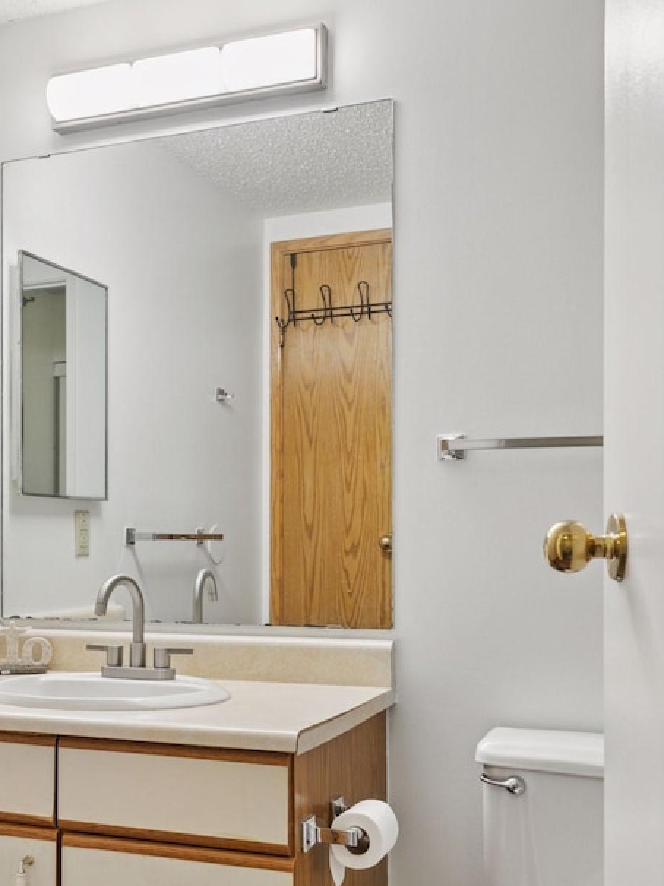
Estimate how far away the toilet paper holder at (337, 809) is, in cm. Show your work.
Edge pixels: (300, 838), (368, 838)
Real size ~ 11.5 cm
Apparent size = 368 - 300 = 68 px
Focal length ~ 1130 px
Distance from the camera = focal length * real size / apparent size = 1130 * 11.5 / 68 = 191.1 cm
